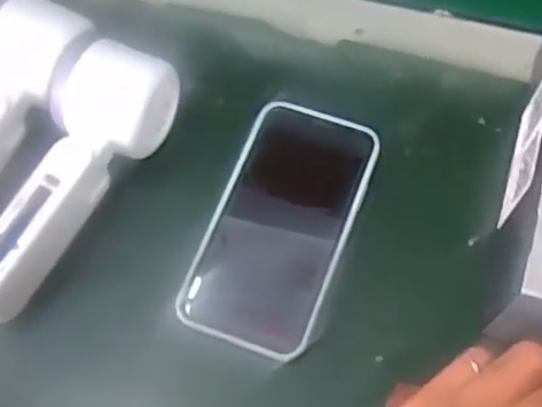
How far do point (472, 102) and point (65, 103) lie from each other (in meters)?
0.235

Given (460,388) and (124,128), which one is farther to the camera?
(124,128)

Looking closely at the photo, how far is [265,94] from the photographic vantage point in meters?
0.440

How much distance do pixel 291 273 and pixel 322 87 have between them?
0.395 feet

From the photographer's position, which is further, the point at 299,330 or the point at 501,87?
the point at 501,87

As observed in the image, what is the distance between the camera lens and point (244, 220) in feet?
1.299

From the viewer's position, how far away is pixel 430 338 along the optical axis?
388 mm

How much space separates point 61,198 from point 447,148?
0.729 ft

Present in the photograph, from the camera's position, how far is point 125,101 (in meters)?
0.389

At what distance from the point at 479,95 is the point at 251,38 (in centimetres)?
14.5

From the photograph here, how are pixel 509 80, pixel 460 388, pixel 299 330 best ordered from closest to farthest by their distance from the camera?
pixel 460 388
pixel 299 330
pixel 509 80

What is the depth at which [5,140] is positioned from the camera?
1.344ft

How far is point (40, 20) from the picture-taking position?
406 millimetres

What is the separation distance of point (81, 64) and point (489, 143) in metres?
0.237

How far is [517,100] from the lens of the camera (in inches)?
16.80

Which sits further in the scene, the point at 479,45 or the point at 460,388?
the point at 479,45

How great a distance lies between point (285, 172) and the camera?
40.8 centimetres

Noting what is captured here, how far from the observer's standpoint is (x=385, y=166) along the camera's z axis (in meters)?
0.416

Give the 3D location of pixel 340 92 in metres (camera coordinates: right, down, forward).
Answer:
(0.042, -0.067, 0.432)

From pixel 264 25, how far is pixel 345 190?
0.129 metres

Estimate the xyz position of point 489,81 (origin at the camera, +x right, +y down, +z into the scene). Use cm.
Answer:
(13.1, -7.3, 42.9)

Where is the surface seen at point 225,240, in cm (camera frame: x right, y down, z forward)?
(-2.5, 2.0, 39.3)

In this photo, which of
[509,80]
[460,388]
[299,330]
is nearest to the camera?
[460,388]
